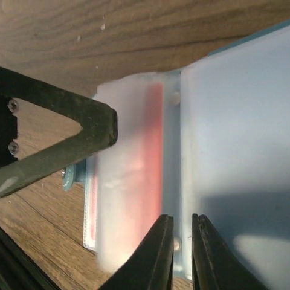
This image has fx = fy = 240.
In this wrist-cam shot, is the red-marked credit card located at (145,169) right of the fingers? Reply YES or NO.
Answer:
NO
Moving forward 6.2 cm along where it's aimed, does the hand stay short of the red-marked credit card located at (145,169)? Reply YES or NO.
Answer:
NO
